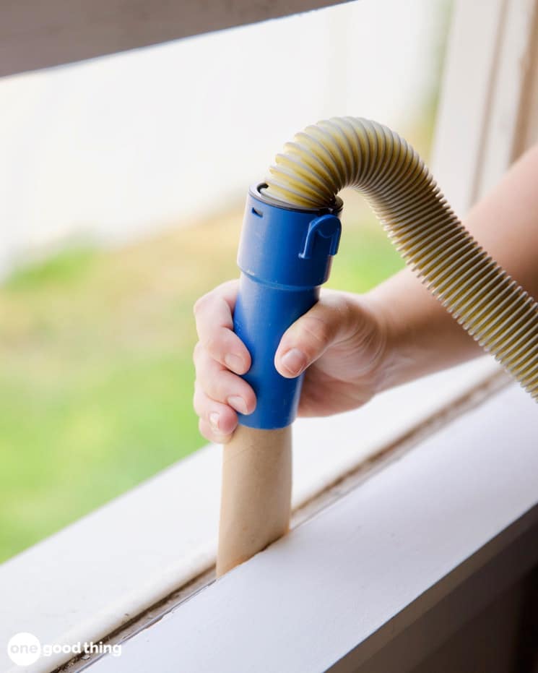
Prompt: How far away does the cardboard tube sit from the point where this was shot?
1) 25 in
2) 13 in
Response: 1

